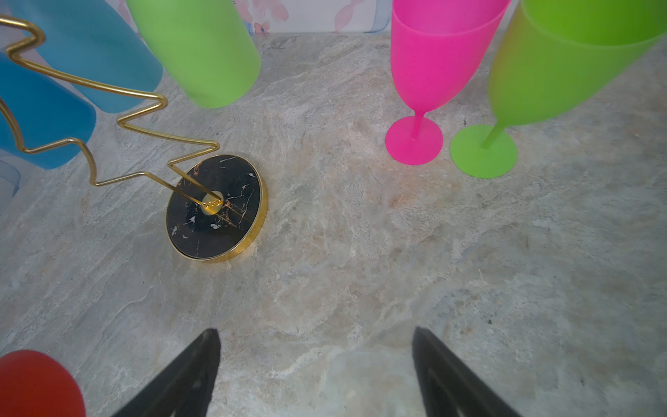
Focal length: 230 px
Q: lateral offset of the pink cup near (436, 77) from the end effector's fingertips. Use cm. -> Right: 10.5 cm
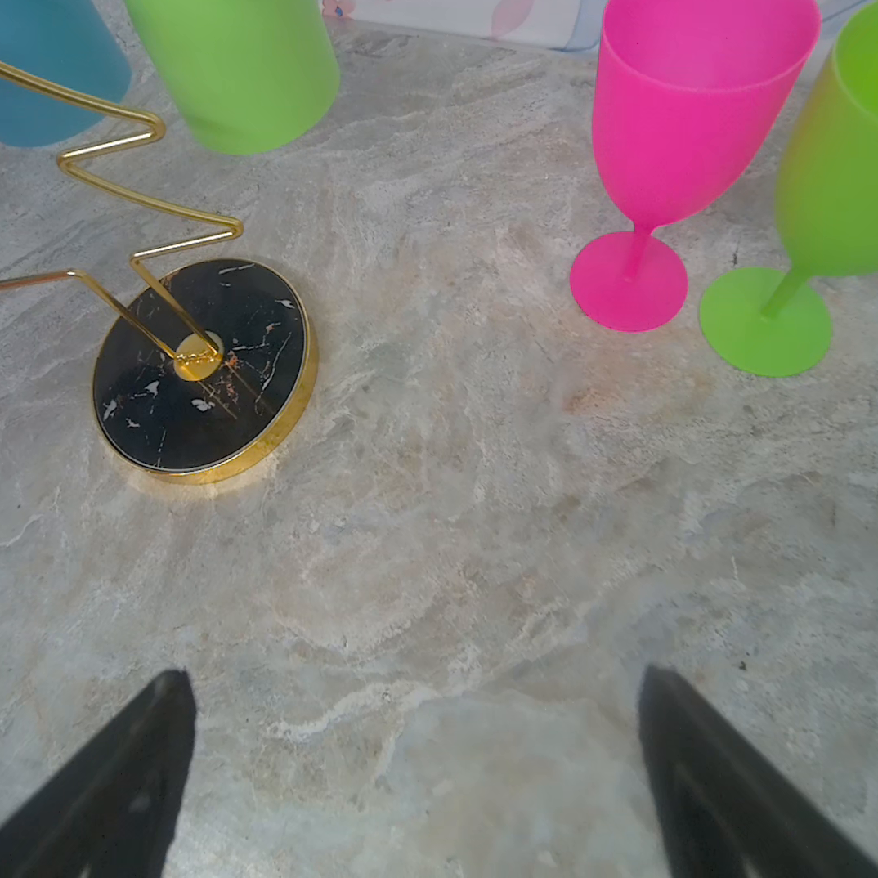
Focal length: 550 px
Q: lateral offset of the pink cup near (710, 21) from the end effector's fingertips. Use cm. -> Right: 14.1 cm
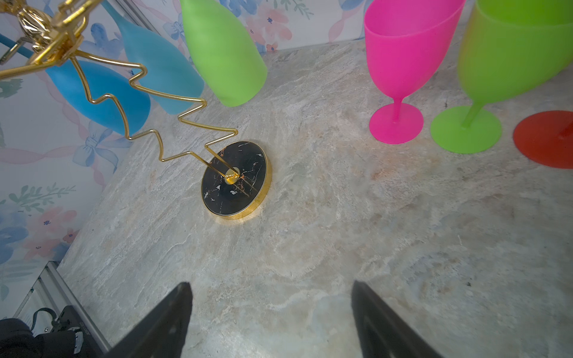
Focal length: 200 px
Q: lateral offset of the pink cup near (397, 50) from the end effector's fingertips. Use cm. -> Right: 12.4 cm
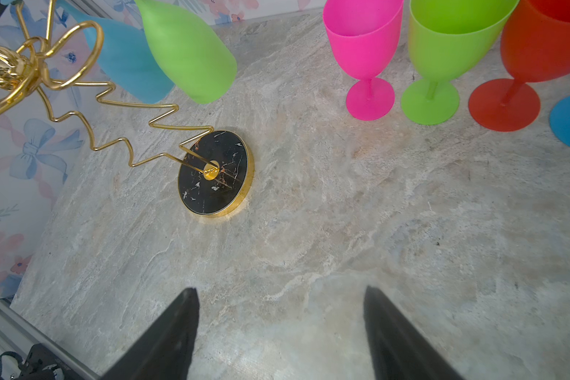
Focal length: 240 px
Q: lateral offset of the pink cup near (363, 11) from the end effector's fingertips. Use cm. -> Right: 10.4 cm
